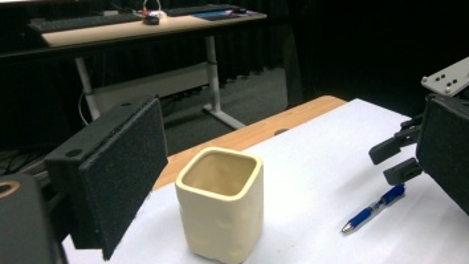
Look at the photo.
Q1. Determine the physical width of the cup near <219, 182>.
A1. About 0.092 m.

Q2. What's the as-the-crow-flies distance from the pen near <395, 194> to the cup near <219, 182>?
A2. About 0.259 m.

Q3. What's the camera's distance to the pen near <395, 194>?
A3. About 0.426 m.

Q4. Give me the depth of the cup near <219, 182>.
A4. About 0.377 m.

